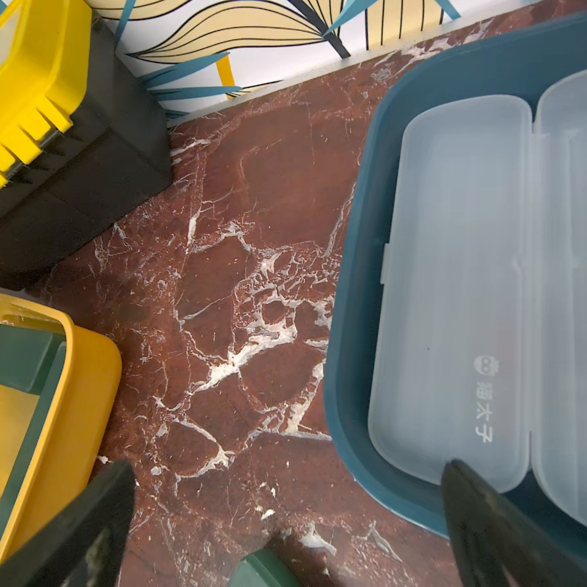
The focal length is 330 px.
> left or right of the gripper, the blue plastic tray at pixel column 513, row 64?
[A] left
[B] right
B
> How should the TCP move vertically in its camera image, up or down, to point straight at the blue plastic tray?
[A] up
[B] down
A
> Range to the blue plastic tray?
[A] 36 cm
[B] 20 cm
B
